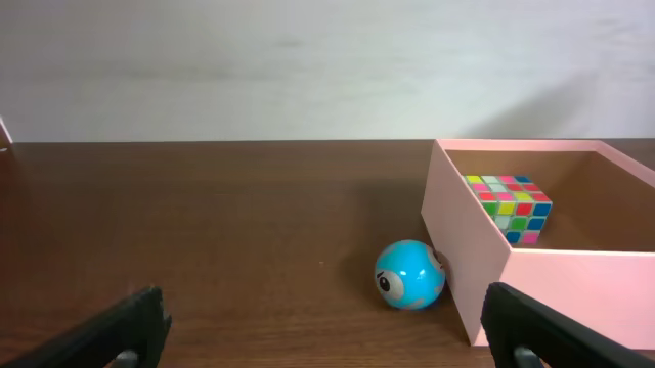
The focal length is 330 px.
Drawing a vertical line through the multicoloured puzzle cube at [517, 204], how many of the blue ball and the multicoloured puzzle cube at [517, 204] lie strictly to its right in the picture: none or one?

none

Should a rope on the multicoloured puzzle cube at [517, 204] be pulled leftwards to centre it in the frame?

yes

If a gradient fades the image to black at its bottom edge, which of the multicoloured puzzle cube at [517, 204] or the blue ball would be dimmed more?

the blue ball

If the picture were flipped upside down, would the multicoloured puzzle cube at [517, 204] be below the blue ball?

yes

